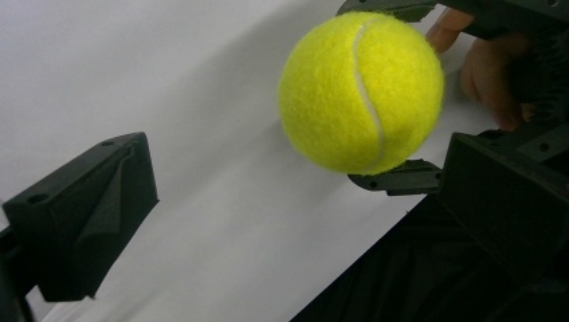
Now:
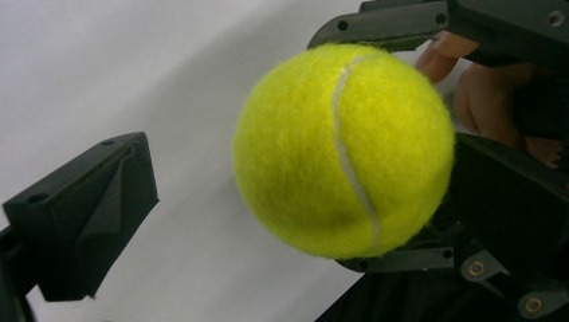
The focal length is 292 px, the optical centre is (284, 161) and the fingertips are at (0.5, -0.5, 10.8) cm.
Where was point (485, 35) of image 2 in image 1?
[475, 8]
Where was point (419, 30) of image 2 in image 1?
[420, 1]
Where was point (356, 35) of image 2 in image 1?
[372, 6]
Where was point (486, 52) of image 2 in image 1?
[481, 26]
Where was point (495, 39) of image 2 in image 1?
[483, 10]
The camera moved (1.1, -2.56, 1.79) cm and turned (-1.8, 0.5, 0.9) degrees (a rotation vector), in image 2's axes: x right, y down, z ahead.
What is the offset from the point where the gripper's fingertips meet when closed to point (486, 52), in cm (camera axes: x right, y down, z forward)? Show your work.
In image 1: (481, 26)
Lens distortion: small
With the camera's turn undone = (481, 26) rotated by (1.8, -0.5, -0.9) degrees = (478, 12)
Shift in y = 12 - 52 = -40 px
Pixels from centre = 12 - 161 = -149 px
Depth = (focal length * move down - pixels from centre * move ahead) / shift = (292 * (-2.56) - (-149) * 1.79) / (-40) = (-747.52 - (-266.71)) / (-40) = -480.81 / (-40) = 12.0 cm
Right of the camera = (x - centre x) * depth / focal length = (486 - 284) * 12.0 / 292 = 8.3 cm
Down from the camera = (y - centre y) * depth / focal length = (52 - 161) * 12.0 / 292 = -4.5 cm
From the fingertips = (right, down, depth) - fingertips = (8.3, -4.5, 12.0) - (0.5, -0.5, 10.8) = (7.8, -4.0, 1.2) cm
Would closing now pinch that exact spot? no
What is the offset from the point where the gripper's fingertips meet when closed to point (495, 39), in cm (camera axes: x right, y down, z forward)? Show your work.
In image 1: (483, 10)
Lens distortion: small
With the camera's turn undone = (483, 10) rotated by (1.8, -0.5, -0.9) degrees = (480, -4)
Shift in y = -4 - 39 = -43 px
Pixels from centre = -4 - 161 = -165 px
Depth = (focal length * move down - pixels from centre * move ahead) / shift = (292 * (-2.56) - (-165) * 1.79) / (-43) = (-747.52 - (-295.35)) / (-43) = -452.17 / (-43) = 10.5 cm
Right of the camera = (x - centre x) * depth / focal length = (495 - 284) * 10.5 / 292 = 7.6 cm
Down from the camera = (y - centre y) * depth / focal length = (39 - 161) * 10.5 / 292 = -4.4 cm
From the fingertips = (right, down, depth) - fingertips = (7.6, -4.4, 10.5) - (0.5, -0.5, 10.8) = (7.1, -3.9, -0.3) cm
Would closing now pinch that exact spot? no
